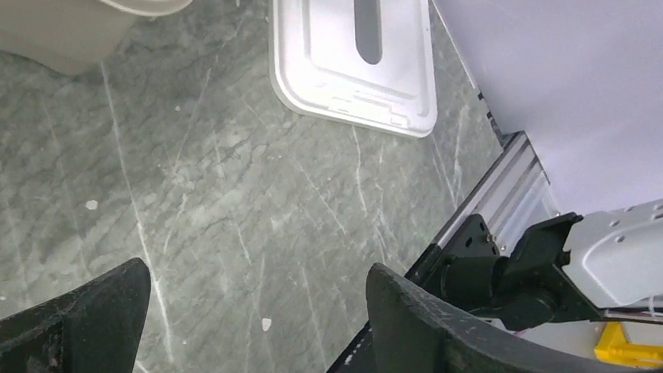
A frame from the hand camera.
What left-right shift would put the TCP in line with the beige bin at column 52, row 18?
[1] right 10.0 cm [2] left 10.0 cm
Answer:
[2]
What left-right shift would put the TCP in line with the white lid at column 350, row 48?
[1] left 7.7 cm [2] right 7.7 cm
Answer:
[2]
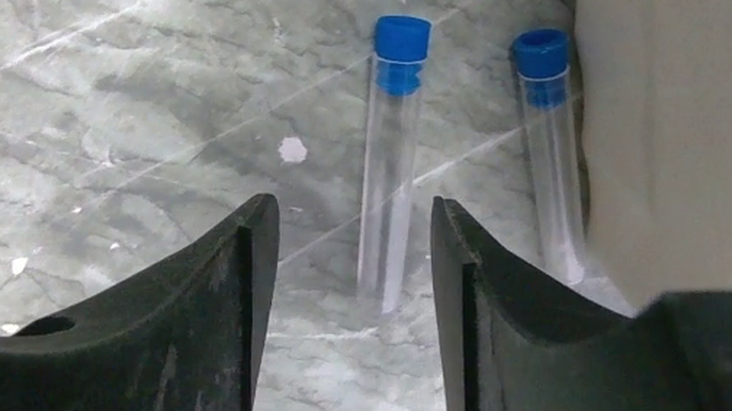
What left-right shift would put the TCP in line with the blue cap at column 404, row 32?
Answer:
right 1.1 cm
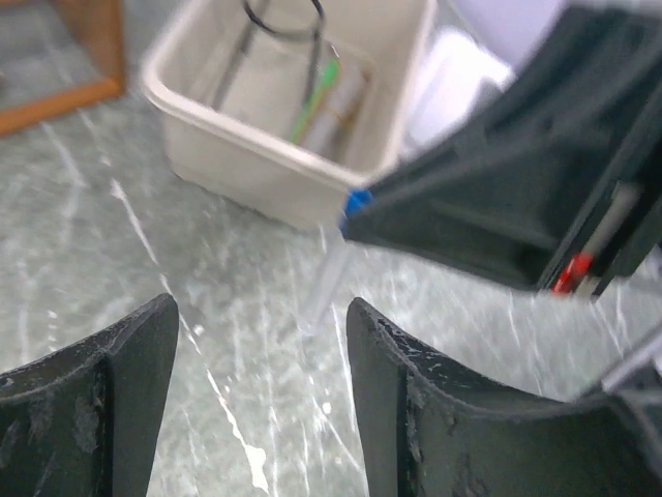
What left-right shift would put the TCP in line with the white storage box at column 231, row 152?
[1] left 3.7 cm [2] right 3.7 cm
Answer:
[1]
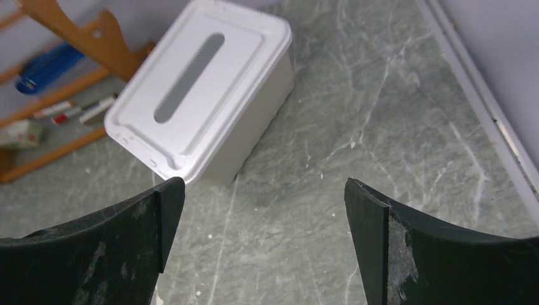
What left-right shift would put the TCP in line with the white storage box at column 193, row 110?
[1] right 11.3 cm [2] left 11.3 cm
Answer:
[2]
